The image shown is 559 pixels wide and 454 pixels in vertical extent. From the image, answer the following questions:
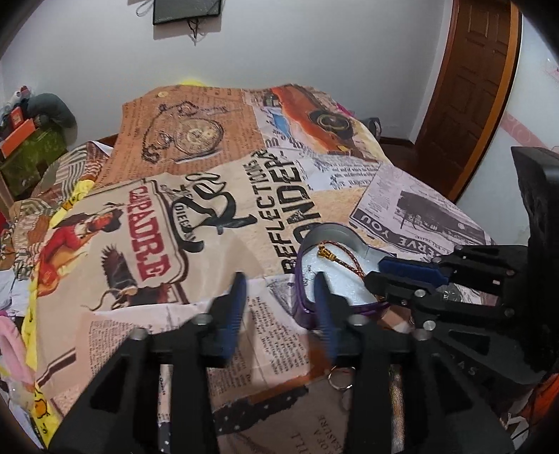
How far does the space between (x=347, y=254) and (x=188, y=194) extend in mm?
215

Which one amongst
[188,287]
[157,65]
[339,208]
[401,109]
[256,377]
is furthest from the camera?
[401,109]

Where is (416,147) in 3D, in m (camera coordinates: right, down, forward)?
(1.385, -0.795, 1.783)

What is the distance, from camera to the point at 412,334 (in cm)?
6.4

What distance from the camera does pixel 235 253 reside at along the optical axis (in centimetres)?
20.6

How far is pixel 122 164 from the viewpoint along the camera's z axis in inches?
15.86

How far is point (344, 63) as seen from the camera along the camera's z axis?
1190mm

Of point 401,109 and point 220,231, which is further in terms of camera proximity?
point 401,109

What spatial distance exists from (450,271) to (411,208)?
19.3 centimetres

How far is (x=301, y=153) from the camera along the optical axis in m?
0.458

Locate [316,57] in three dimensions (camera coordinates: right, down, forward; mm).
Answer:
(245, -1142, 1135)

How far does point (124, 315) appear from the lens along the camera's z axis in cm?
14.8

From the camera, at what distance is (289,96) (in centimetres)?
69.2

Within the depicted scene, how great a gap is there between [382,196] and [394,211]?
0.106ft

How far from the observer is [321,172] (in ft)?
1.019

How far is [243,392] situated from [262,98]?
2.703 ft

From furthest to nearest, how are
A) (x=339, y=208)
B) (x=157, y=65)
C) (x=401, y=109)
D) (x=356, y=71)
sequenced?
(x=401, y=109) → (x=356, y=71) → (x=157, y=65) → (x=339, y=208)

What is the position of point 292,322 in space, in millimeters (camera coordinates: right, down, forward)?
(11, 76, 161)

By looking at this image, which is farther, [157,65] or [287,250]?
[157,65]

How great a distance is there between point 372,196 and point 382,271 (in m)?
0.172

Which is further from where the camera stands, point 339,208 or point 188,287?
point 339,208

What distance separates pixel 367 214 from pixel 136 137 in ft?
1.840

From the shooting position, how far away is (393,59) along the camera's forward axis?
1.188 metres
